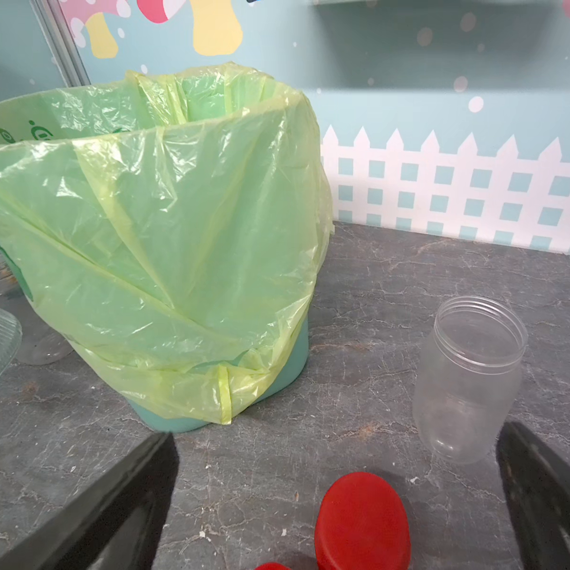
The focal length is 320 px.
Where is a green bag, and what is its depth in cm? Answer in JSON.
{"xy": [148, 191], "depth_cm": 16.3}
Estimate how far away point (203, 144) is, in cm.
16.8
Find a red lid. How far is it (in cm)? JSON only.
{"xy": [363, 527], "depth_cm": 22.7}
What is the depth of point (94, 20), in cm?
62.7
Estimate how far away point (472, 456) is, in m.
0.27
